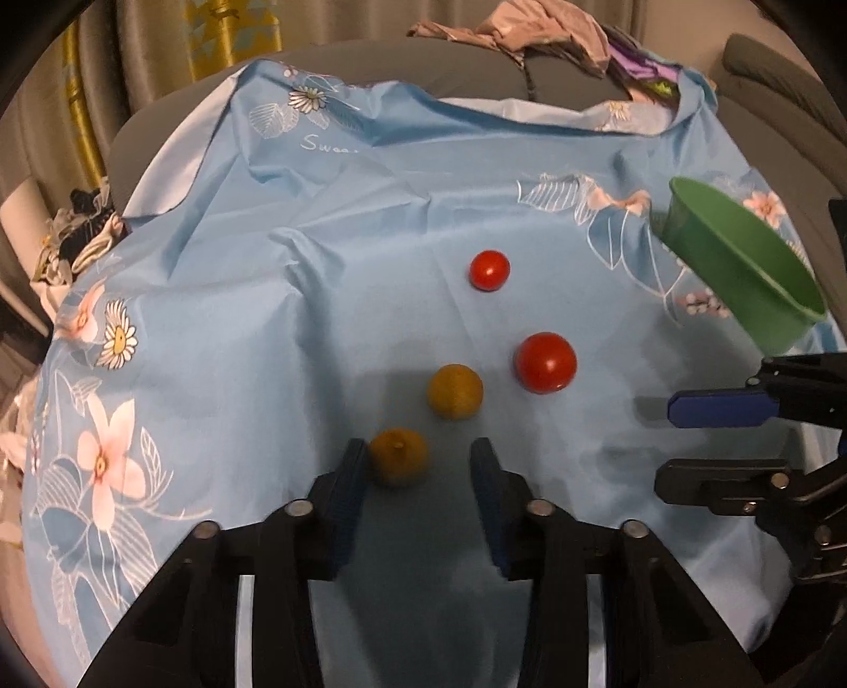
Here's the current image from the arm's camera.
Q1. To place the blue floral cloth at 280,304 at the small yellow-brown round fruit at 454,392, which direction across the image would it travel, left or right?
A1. right

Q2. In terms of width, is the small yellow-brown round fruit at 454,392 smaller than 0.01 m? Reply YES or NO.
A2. NO

